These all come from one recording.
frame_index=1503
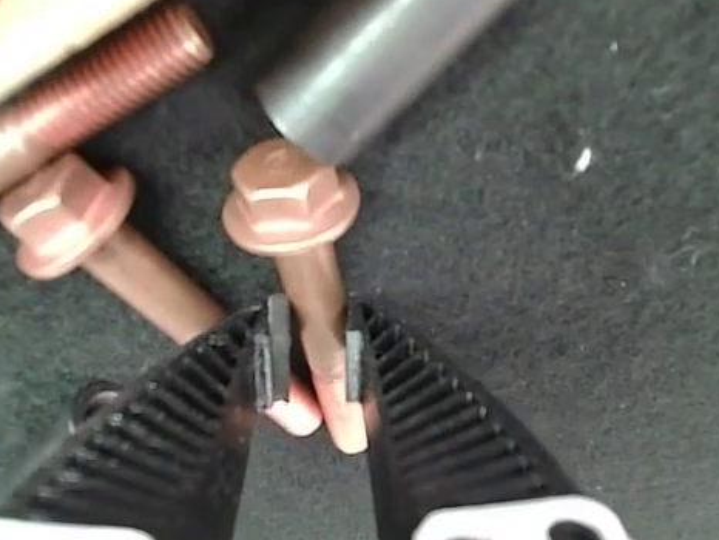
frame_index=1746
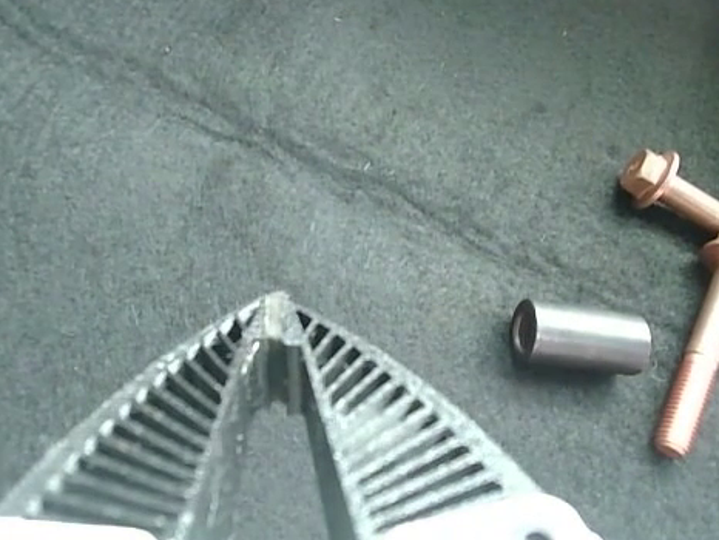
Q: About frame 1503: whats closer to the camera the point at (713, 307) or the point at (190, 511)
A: the point at (190, 511)
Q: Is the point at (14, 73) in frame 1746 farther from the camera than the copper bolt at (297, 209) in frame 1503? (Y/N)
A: Y
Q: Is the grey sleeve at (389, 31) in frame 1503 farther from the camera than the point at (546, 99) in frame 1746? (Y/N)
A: N
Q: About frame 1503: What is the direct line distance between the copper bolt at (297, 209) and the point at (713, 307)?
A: 8.5cm
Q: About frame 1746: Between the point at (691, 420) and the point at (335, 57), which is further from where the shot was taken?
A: the point at (335, 57)
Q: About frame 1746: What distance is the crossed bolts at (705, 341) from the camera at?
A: 19.8cm
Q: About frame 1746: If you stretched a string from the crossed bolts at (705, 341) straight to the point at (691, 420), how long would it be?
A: 2.4cm
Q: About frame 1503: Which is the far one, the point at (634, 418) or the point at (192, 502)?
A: the point at (634, 418)
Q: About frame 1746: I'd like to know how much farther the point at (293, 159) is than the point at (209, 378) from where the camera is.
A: 10.0cm
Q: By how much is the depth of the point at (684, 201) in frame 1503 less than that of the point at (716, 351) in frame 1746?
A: 8.1cm
